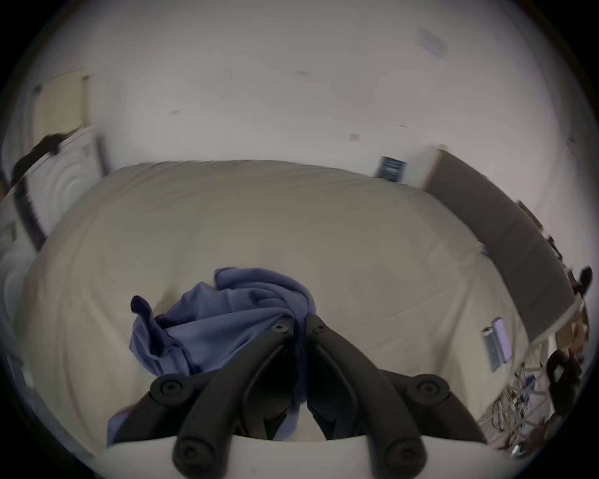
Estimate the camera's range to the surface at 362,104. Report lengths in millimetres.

728

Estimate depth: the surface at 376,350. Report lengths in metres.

0.273

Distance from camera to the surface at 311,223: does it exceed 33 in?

no

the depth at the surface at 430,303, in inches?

14.3

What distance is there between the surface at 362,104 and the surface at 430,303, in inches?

38.0

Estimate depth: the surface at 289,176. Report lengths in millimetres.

738

